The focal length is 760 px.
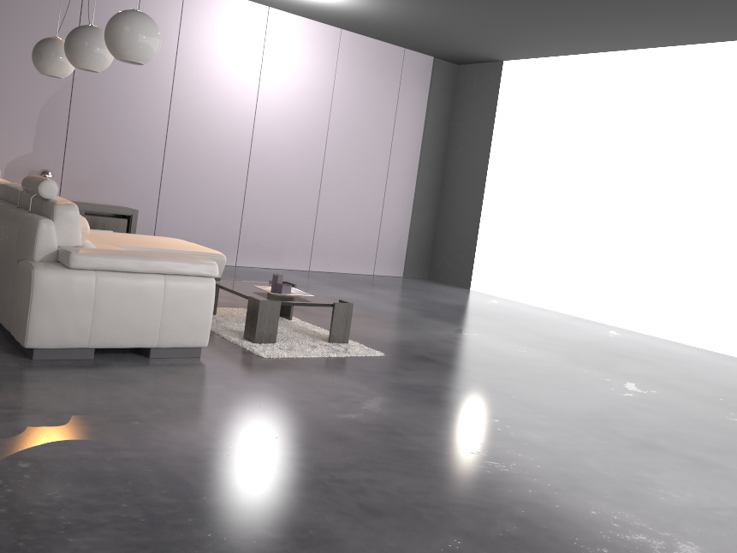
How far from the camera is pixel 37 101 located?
7365 mm

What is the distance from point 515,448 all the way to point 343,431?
76 centimetres

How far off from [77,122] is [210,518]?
630 centimetres

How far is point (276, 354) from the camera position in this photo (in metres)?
4.45

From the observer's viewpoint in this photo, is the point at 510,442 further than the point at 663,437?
No

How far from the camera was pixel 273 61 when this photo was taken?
872cm

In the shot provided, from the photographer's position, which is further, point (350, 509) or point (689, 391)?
point (689, 391)

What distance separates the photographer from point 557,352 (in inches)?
234

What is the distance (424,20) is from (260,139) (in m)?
2.31

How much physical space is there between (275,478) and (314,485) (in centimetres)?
14

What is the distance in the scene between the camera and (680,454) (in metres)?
3.54

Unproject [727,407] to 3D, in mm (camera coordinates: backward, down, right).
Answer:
(-4719, 825, 2251)

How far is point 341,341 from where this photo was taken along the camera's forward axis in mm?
5052

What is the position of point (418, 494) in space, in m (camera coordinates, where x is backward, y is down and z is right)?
(-2.63, 0.75, 0.17)

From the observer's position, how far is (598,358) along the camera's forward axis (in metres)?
5.93

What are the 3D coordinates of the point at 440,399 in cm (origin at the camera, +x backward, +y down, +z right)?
(-398, 64, 38)

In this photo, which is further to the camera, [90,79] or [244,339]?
[90,79]

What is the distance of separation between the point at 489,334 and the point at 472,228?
3.79 meters

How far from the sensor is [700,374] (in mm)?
5814

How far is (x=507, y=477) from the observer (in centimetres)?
292

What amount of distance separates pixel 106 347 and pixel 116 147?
14.8 ft

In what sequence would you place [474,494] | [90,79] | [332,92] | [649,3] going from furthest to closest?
1. [332,92]
2. [90,79]
3. [649,3]
4. [474,494]

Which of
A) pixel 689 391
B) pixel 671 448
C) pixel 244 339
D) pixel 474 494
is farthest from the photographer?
pixel 689 391
